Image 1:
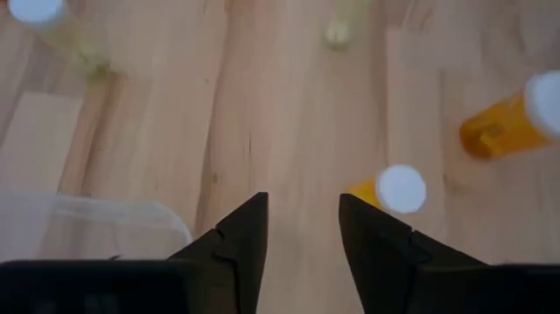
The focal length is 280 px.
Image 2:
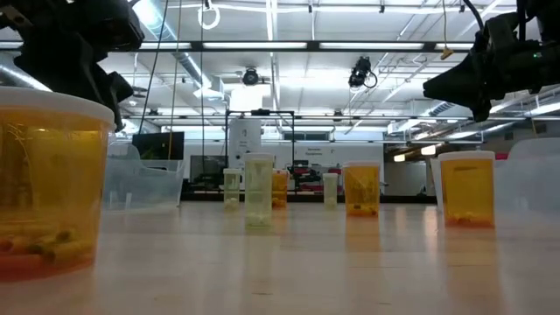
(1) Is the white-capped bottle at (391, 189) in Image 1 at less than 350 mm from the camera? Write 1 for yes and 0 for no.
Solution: 1
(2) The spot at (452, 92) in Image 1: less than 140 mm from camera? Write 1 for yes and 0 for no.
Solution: 0
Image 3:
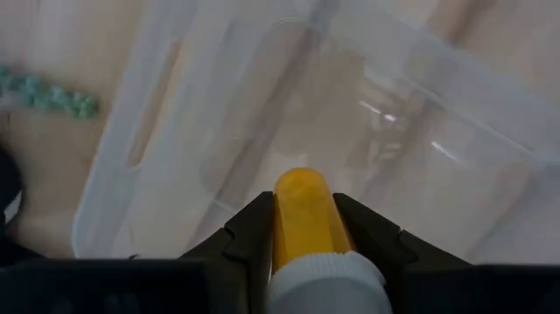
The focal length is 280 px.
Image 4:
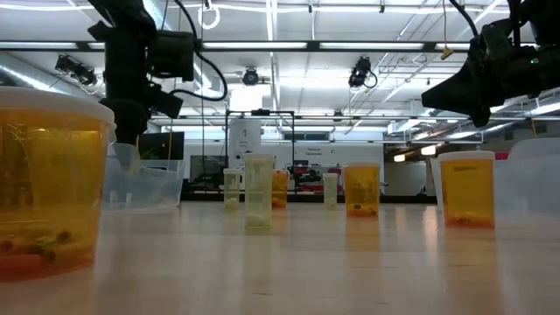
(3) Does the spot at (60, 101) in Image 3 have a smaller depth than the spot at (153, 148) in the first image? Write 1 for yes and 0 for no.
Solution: 1
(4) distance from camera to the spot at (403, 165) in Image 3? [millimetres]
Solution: 157
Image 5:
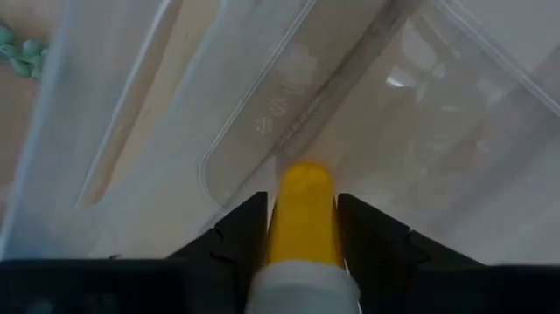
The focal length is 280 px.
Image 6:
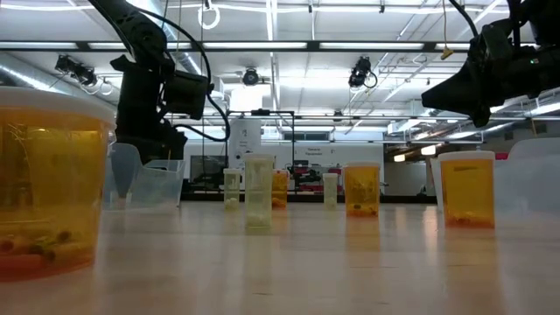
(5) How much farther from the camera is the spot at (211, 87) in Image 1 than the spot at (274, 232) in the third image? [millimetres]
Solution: 137
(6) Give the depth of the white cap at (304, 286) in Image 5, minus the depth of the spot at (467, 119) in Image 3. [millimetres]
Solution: -95
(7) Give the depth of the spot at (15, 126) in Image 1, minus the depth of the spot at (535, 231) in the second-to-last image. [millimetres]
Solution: 77
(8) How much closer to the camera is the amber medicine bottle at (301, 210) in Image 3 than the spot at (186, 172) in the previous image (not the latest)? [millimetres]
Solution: 49
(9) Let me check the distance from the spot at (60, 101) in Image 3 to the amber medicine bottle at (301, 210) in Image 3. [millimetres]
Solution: 172
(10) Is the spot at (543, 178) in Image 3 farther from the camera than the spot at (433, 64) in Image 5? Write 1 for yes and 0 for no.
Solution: 1
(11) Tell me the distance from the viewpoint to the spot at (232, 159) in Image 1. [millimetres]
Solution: 205
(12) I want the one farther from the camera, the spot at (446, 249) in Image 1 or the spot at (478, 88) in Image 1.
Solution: spot at (478, 88) in Image 1
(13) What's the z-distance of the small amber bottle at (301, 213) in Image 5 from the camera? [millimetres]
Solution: 76
